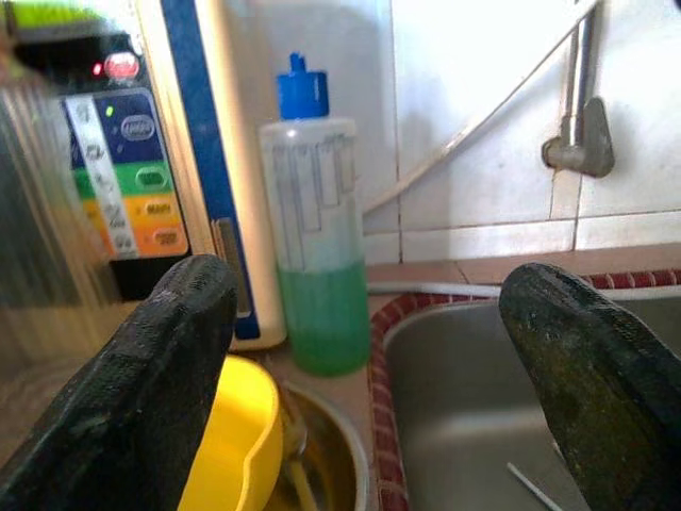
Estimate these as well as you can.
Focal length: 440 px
The additional distance from the camera to the surface at column 501, row 202, beyond the surface at column 315, row 296, is 18 cm.
The real-world distance between the surface at column 512, row 105 and the surface at column 204, row 302 is approximately 42 cm.
For the surface at column 575, row 394 versus the surface at column 512, row 105, the deeper object is the surface at column 512, row 105.
The distance from the camera to the surface at column 204, row 302 comes out to 8 cm.
From the lens, the surface at column 596, row 253 is about 46 cm away.
The depth of the surface at column 379, row 103 is 42 cm.
